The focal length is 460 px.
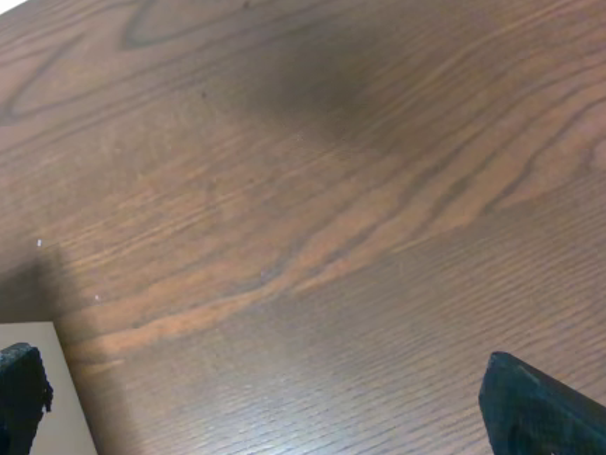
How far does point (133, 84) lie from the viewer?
375mm

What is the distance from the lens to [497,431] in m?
0.094

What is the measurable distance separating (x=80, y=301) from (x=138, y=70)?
0.199 meters

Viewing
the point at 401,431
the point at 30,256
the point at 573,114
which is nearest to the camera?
the point at 401,431

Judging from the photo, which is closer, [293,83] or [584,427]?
[584,427]

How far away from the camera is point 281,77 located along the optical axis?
362mm

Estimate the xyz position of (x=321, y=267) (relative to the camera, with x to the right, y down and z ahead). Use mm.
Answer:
(13, 29, 334)

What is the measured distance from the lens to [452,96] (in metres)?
0.346

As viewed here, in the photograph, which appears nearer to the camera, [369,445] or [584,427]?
[584,427]

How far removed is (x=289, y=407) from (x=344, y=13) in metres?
0.304

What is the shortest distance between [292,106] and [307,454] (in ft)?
0.832

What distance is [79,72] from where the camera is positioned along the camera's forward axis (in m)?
0.382

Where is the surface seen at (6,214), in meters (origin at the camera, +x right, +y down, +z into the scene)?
(-0.256, -0.011, 0.366)

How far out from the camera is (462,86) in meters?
0.346

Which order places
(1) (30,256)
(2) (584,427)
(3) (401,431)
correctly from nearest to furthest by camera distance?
(2) (584,427), (3) (401,431), (1) (30,256)

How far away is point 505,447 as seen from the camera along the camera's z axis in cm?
9.2

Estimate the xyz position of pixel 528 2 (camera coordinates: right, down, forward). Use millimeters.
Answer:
(166, -168, 352)

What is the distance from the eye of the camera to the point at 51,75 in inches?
15.14

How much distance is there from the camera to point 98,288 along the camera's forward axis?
0.347m

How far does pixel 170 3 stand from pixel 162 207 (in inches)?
7.19

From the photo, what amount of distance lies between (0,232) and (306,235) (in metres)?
0.262

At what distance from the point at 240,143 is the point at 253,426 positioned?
209 millimetres

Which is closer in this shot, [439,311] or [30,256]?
[439,311]
